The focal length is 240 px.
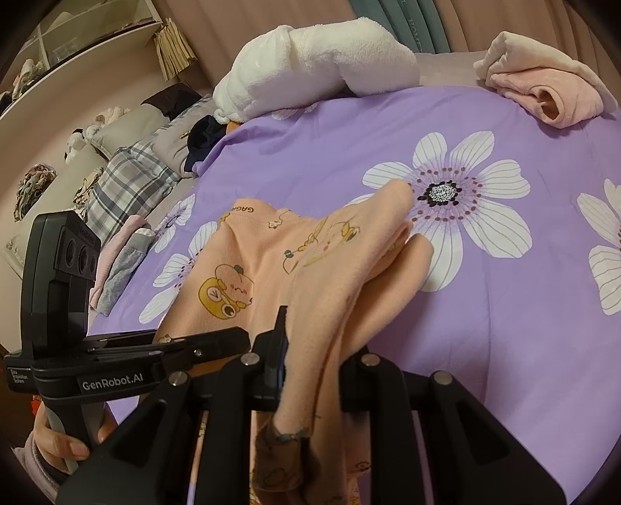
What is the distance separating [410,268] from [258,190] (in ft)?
1.233

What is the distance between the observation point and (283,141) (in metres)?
0.456

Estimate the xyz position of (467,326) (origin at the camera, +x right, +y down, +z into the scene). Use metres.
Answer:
(0.112, 0.052, 0.140)

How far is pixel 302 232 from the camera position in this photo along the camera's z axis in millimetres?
190

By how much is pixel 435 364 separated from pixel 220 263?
0.172m

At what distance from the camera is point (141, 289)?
1.211ft

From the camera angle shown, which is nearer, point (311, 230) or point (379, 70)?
point (311, 230)

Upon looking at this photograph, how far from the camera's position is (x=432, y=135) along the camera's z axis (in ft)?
0.955

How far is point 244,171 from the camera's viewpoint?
468 millimetres

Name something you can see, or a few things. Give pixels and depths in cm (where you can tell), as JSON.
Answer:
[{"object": "folded pink garment", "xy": [543, 93]}, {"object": "purple sheet", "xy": [311, 140], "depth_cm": 42.5}]

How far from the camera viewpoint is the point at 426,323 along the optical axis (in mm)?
157

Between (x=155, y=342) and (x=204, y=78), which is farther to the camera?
(x=204, y=78)

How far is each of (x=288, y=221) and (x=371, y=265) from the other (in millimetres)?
136

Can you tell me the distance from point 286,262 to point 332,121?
344 mm

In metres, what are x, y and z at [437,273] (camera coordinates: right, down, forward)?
(0.105, 0.016, 0.180)

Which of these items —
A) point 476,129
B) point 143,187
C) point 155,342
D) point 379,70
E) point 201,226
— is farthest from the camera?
point 143,187

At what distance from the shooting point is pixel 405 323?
0.165 meters

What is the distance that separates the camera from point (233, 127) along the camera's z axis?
0.528 meters
